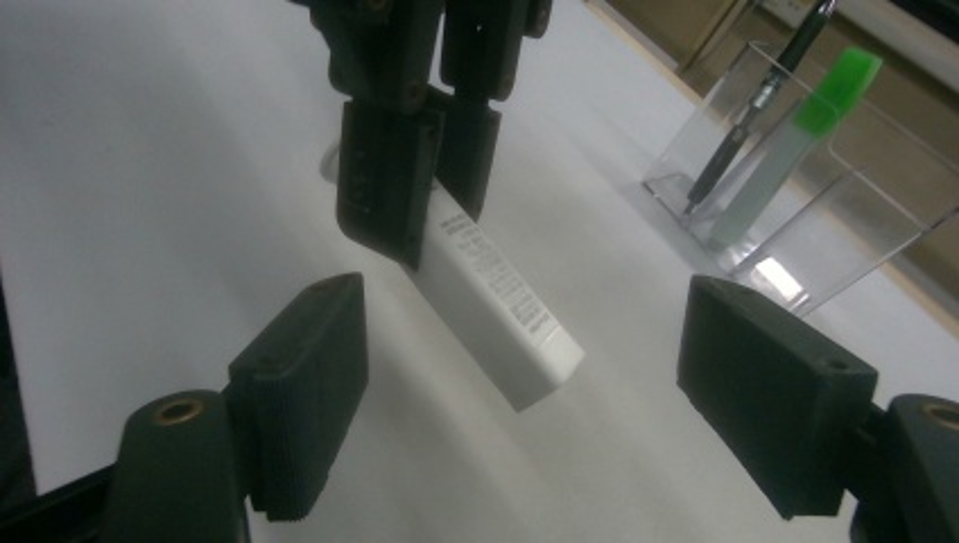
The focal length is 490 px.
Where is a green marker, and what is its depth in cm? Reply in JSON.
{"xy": [837, 96], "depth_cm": 24.1}
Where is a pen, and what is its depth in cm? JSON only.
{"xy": [770, 84], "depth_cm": 25.6}
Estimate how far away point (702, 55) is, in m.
1.65
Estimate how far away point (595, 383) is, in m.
0.21
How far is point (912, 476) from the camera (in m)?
0.06
